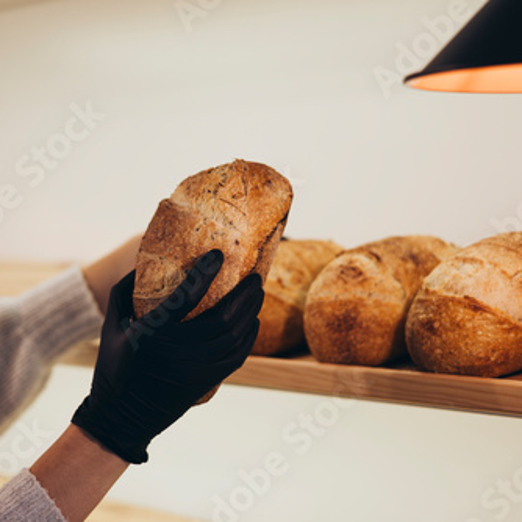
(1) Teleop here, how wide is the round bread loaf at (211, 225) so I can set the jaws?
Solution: Just about 109 mm.
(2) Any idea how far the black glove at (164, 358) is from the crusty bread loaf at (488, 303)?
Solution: The distance is about 308 mm.
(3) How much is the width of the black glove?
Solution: That'd be about 111 mm.
